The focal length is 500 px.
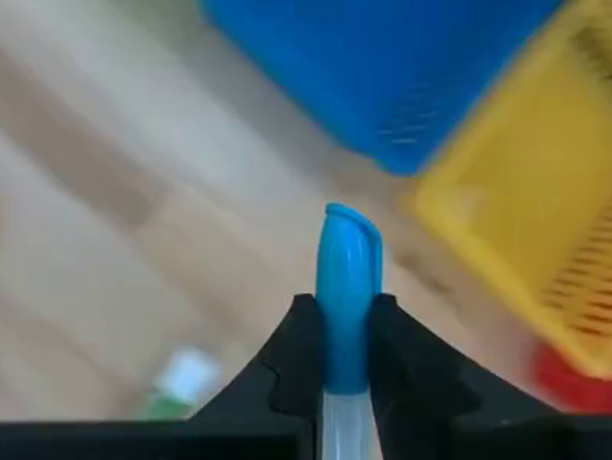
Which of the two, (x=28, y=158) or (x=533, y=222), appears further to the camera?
(x=533, y=222)

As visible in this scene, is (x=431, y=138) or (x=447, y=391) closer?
(x=447, y=391)

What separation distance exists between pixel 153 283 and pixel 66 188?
5.3cm

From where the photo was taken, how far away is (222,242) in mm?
218

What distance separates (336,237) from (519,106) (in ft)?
0.616

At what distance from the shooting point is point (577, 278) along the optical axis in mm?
244

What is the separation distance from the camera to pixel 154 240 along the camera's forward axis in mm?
211

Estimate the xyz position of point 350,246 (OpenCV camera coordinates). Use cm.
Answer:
(0.9, 0.4, 10.5)

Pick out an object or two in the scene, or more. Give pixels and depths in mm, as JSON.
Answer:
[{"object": "cyan marker", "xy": [347, 310], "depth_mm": 101}]

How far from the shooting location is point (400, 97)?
0.234 metres

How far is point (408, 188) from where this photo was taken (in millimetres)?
240

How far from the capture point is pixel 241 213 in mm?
220

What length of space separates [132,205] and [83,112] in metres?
0.043

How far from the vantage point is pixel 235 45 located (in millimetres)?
218

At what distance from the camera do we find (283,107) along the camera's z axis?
22.4cm

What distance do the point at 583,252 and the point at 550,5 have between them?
0.124 m

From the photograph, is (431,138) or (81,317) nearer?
(431,138)

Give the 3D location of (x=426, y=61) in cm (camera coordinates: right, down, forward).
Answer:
(5.8, -8.1, 23.9)
